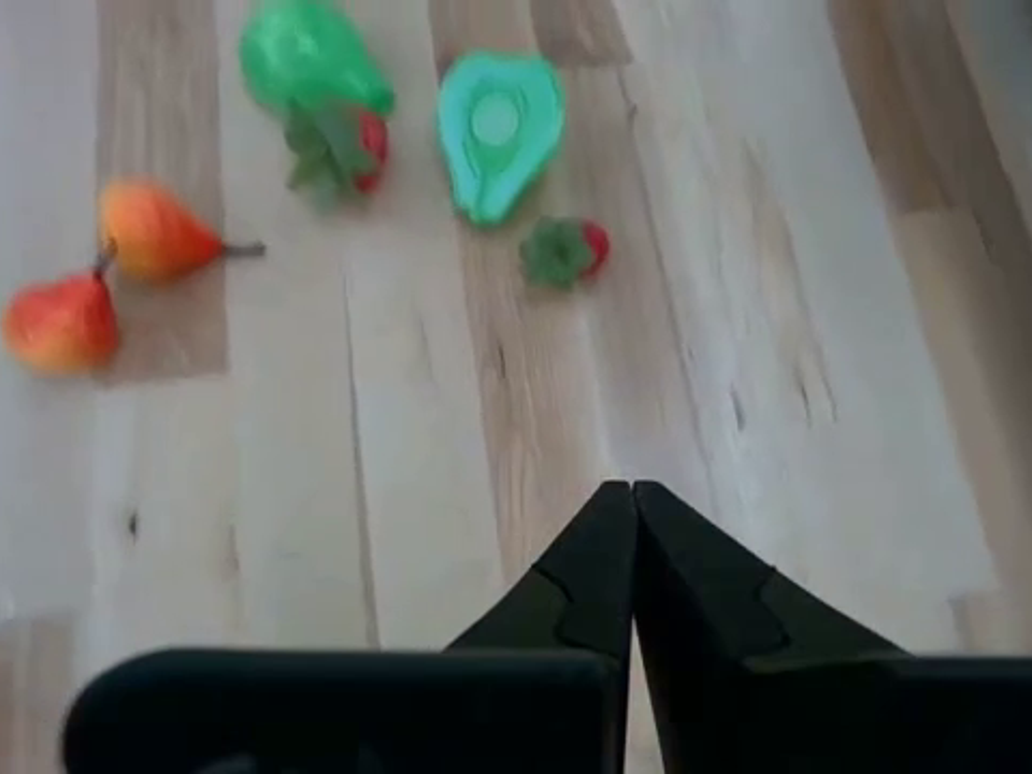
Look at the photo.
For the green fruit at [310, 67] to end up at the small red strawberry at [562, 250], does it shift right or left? Right
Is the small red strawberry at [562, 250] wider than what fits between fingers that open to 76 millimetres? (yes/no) No
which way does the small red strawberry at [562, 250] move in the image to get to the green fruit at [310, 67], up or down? Up
